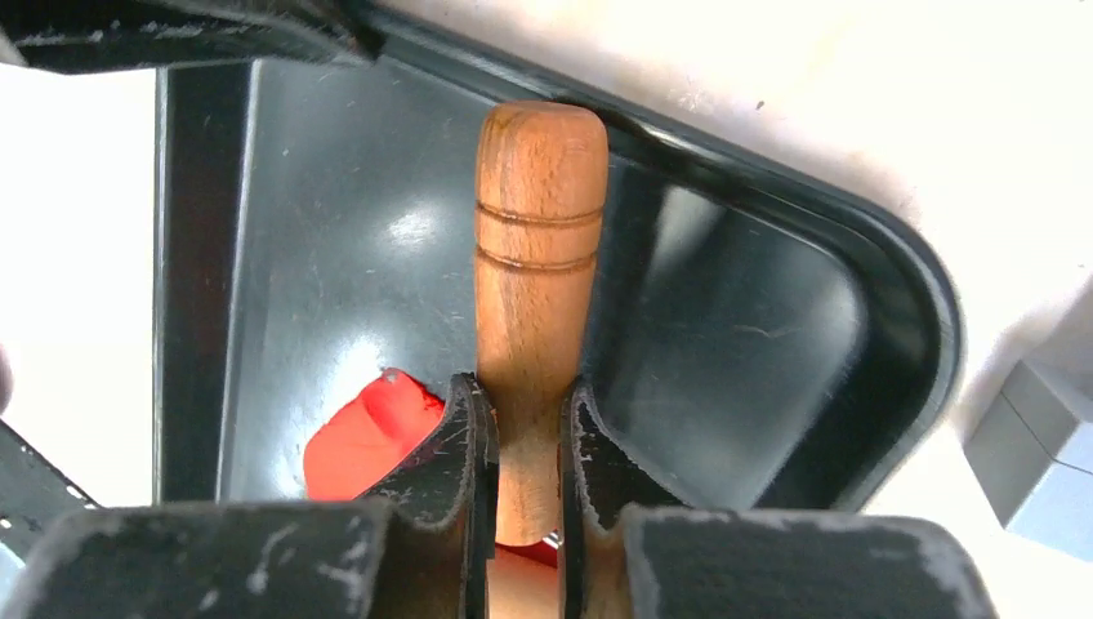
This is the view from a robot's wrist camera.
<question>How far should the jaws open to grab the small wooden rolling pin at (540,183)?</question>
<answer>2.5 centimetres</answer>
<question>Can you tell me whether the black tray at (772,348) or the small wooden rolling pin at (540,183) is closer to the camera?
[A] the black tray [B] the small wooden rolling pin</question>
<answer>B</answer>
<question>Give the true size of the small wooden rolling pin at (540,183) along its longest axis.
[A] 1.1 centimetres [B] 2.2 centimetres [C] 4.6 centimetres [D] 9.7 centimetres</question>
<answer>D</answer>
